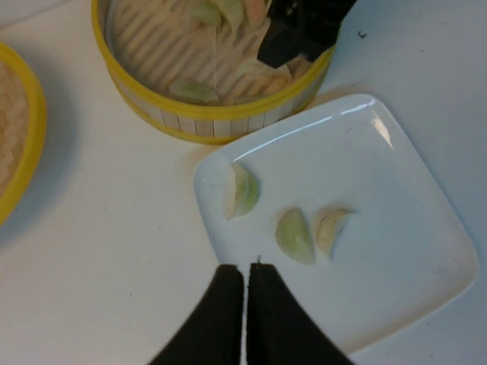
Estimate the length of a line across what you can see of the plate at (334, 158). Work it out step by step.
Physical size ≈ 23.7 cm
Edges: (274, 124), (390, 334)
Size in pixels = √((390 − 274)² + (334 − 124)²) = 240 px
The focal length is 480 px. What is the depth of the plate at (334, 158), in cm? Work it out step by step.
Distance = focal length × physical size ÷ size in pixels = 480 × 23.7 ÷ 240 = 47.4 cm
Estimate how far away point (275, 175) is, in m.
0.51
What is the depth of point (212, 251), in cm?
48.3
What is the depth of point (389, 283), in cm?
47.1
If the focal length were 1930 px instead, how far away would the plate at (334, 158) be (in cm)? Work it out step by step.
Distance = focal length × physical size ÷ size in pixels = 1930 × 23.7 ÷ 240 = 190.6 cm
